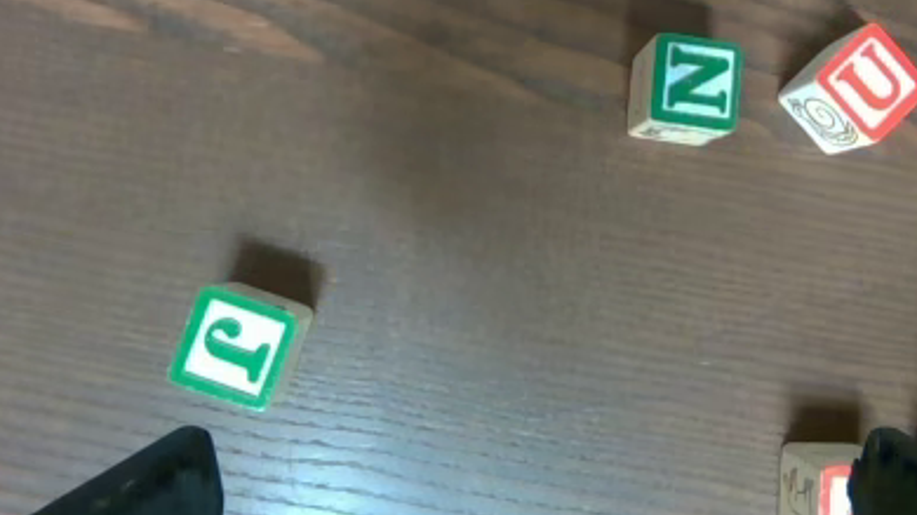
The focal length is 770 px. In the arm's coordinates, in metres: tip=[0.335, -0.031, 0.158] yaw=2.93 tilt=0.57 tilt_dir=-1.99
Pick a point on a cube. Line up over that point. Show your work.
Cube: at (690, 69)
Where the gripper would land: (461, 350)
Error right in the image: about 0.070 m
Error up in the image: about 0.091 m
Image right, in the arm's axes = (cos(yaw), sin(yaw)) = (cos(2.93), sin(2.93)) = (-0.978, 0.210)
Image up, in the arm's axes = (-sin(yaw), cos(yaw)) = (-0.210, -0.978)
Move = error right * image right + error up * image up = 0.070 * (-0.978, 0.210) + 0.091 * (-0.210, -0.978) = (-0.088, -0.074) m
Target = tip + move = (0.335, -0.031) + (-0.088, -0.074) = (0.247, -0.105) m
Distance to move = sqrt((-0.088)^2 + (-0.074)^2) = 0.115 m
Already lined up (within 0.02 m)? 0.115 >= 0.02, so no
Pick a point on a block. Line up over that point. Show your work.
Block: at (857, 92)
Where the gripper would land: (461, 350)
Error right in the image: about 0.127 m
Error up in the image: about 0.086 m
Image right, in the arm's axes = (cos(yaw), sin(yaw)) = (cos(2.93), sin(2.93)) = (-0.978, 0.210)
Image up, in the arm's axes = (-sin(yaw), cos(yaw)) = (-0.210, -0.978)
Move = error right * image right + error up * image up = 0.127 * (-0.978, 0.210) + 0.086 * (-0.210, -0.978) = (-0.142, -0.057) m
Target = tip + move = (0.335, -0.031) + (-0.142, -0.057) = (0.193, -0.088) m
Distance to move = sqrt((-0.142)^2 + (-0.057)^2) = 0.153 m
Already lined up (within 0.02 m)? 0.153 >= 0.02, so no
